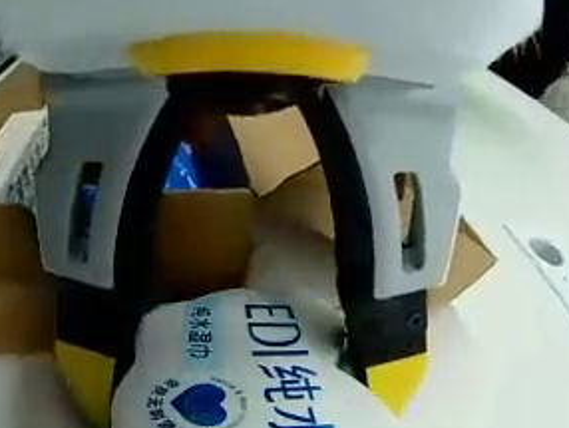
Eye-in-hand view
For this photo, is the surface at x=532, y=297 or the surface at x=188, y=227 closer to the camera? the surface at x=188, y=227
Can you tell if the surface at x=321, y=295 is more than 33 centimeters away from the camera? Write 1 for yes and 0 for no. 0
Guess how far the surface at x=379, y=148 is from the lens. 9.5 centimeters
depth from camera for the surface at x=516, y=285 29.2 centimeters
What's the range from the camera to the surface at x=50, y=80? 8.8 centimeters
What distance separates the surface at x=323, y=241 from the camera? 17.3 centimeters
